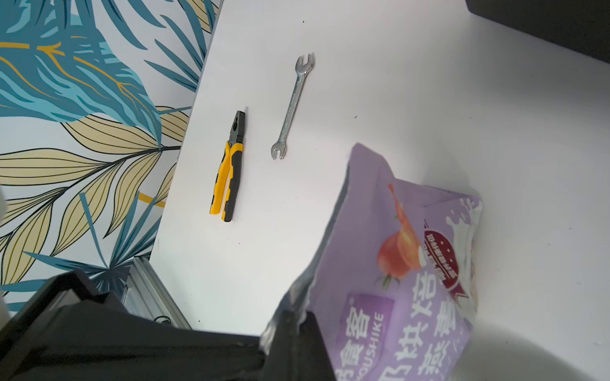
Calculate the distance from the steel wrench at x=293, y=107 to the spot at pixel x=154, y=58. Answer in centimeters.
About 38.2 centimeters
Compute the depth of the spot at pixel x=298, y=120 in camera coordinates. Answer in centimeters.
About 38.6 centimeters
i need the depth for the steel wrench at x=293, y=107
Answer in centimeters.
About 39.0 centimeters
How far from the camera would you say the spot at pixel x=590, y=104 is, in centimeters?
About 21.1 centimeters
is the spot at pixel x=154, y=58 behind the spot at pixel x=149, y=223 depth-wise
No
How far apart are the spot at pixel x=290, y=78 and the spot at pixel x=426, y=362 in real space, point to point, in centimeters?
About 36.4 centimeters
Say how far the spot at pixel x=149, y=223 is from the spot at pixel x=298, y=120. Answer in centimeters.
About 51.0 centimeters
